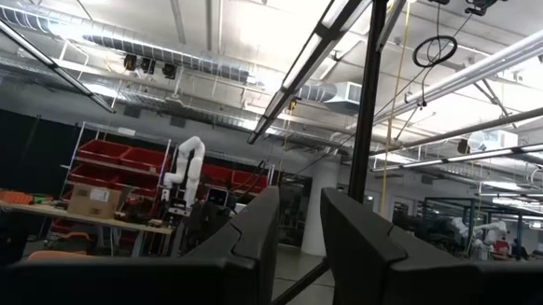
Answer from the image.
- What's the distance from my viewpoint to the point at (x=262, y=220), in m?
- roughly 0.08 m
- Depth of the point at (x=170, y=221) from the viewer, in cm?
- roughly 257 cm
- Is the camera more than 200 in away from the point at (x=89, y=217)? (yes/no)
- no
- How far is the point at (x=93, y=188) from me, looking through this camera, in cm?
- roughly 246 cm
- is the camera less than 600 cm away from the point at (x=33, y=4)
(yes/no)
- yes
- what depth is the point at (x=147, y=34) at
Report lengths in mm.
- roughly 3212 mm
